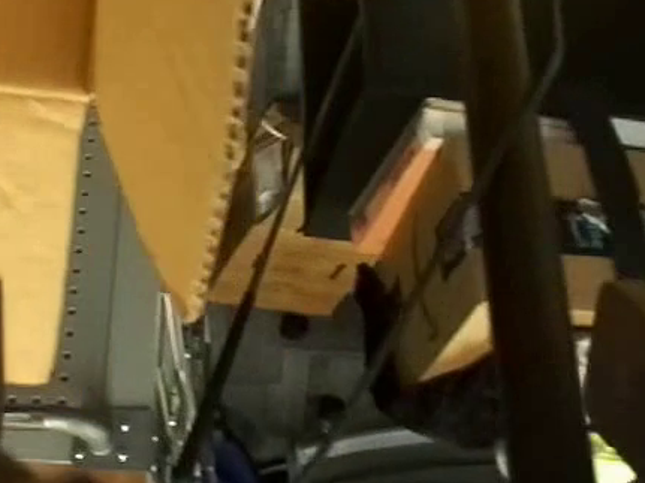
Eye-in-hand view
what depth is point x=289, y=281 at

218.9 cm

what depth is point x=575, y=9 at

140.1 cm

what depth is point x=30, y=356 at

39.1 cm

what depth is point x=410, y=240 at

133.6 cm

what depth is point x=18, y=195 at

38.1 cm

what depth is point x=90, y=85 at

38.0 cm

